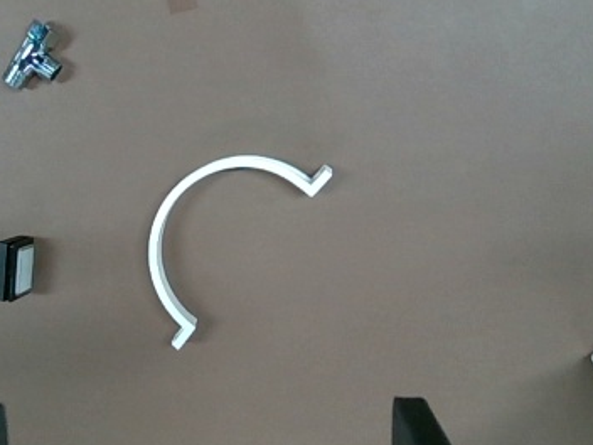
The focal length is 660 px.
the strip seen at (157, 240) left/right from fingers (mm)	left 63
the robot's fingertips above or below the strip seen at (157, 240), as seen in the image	below
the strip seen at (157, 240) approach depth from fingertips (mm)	381
